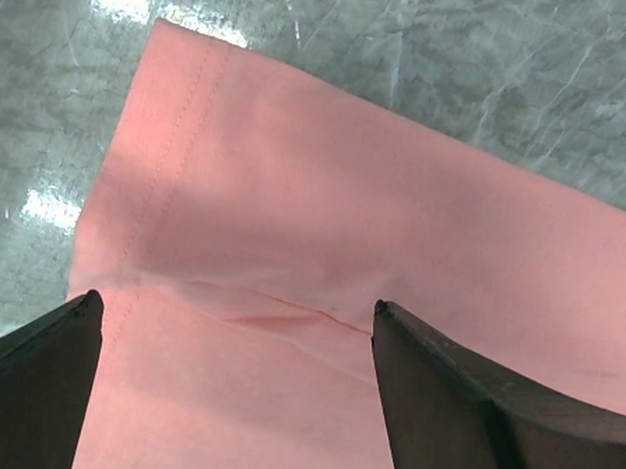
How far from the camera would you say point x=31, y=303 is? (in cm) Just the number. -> 20.4
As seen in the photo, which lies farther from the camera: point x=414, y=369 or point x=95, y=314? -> point x=95, y=314
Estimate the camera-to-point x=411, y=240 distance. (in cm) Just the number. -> 20.5
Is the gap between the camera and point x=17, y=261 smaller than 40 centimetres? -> yes
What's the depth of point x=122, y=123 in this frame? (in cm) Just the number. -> 18.8
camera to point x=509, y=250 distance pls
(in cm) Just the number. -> 21.0
